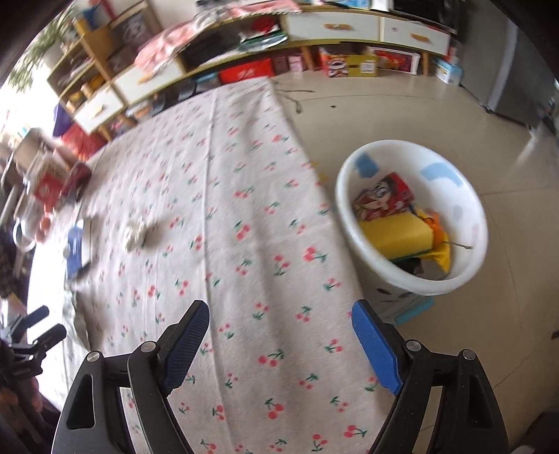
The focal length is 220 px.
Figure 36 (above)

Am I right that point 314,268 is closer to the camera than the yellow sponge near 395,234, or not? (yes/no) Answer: Yes
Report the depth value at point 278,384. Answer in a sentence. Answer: It's roughly 136 millimetres from the lens.
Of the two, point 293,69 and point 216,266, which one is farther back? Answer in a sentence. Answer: The more distant is point 293,69.
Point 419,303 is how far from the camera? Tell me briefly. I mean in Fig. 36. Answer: About 310 millimetres.
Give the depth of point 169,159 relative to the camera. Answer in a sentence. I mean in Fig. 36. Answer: The camera is 256 millimetres from point 169,159.
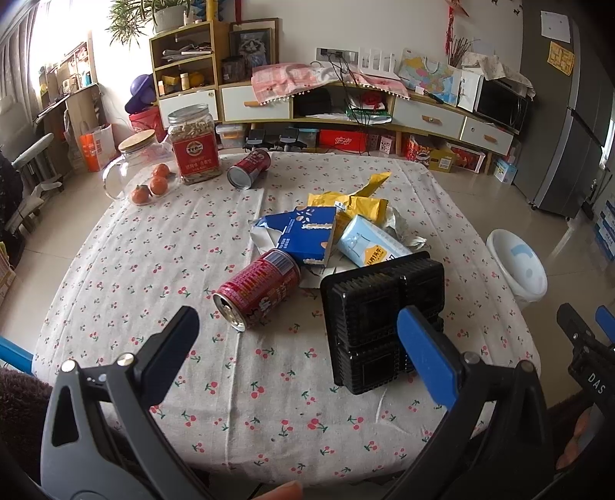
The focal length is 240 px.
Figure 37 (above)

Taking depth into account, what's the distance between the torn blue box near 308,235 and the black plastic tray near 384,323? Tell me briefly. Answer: About 142 millimetres.
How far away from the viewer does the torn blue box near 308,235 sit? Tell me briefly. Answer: Estimated at 277 millimetres.
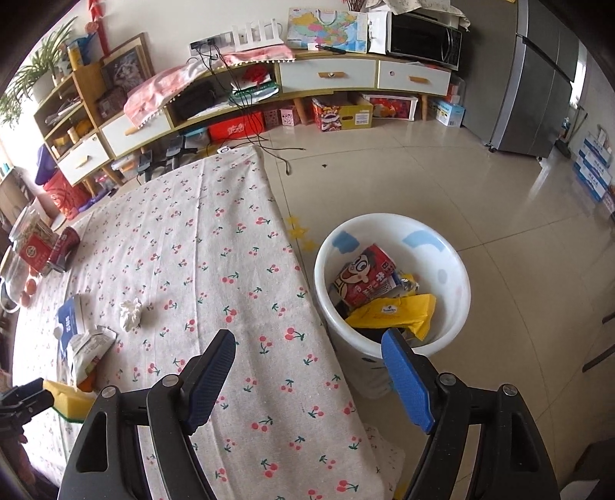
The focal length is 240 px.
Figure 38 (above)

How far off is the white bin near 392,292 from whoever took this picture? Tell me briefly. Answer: 329 millimetres from the camera.
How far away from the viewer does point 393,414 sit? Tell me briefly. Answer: Maybe 414 millimetres.
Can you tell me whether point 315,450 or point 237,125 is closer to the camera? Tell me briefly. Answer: Closer: point 315,450
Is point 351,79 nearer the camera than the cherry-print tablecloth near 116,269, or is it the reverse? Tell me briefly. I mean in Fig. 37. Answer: The cherry-print tablecloth near 116,269, it seems.
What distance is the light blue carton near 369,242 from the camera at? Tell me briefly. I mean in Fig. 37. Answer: 257 millimetres, roughly.
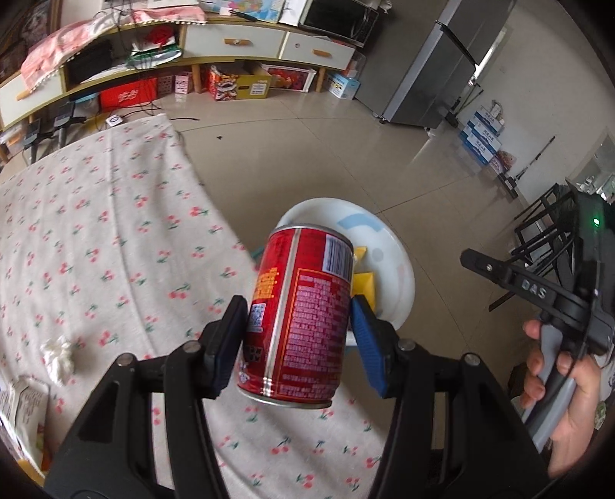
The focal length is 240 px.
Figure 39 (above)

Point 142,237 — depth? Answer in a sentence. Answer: Point 142,237 sits about 188 millimetres away.
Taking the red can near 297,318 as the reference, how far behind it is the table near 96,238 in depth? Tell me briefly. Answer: Close to 82 millimetres.
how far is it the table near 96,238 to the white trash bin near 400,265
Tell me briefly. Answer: Estimated: 363 millimetres.
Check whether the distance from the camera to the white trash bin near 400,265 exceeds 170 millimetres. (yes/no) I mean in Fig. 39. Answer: Yes
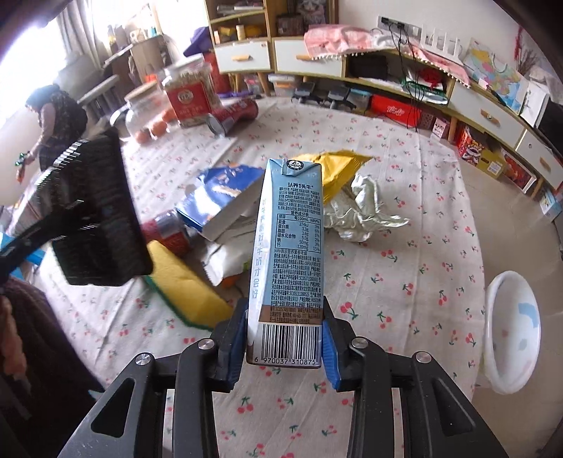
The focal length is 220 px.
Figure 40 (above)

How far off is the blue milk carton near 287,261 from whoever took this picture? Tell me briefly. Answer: Depth: 101 millimetres.
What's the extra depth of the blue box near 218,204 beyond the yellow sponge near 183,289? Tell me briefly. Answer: 47 millimetres.
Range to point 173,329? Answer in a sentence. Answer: Point 173,329 sits about 190 millimetres away.
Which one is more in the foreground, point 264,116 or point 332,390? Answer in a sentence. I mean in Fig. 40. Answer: It's point 332,390.
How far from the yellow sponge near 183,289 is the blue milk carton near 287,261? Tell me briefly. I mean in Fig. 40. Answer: Around 92 millimetres.
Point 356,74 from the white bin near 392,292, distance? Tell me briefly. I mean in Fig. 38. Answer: Approximately 1102 millimetres.
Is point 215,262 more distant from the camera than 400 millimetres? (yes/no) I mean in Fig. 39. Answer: No
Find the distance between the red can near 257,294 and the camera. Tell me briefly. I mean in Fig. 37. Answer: Roughly 219 millimetres.
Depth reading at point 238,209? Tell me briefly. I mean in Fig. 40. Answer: Around 202 millimetres.
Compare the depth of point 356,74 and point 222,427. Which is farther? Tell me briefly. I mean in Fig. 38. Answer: Probably point 356,74.
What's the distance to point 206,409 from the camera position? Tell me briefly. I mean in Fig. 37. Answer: Approximately 171 millimetres.
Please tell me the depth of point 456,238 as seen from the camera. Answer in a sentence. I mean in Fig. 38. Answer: That's 653 millimetres.
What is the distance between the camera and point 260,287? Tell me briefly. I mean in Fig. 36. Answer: Approximately 169 millimetres.
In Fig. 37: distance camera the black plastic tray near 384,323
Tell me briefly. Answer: Roughly 167 millimetres from the viewpoint.
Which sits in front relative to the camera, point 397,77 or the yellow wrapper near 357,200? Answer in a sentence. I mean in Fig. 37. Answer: The nearer one is the yellow wrapper near 357,200.
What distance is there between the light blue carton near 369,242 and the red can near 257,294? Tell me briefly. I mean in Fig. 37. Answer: Roughly 134 millimetres.
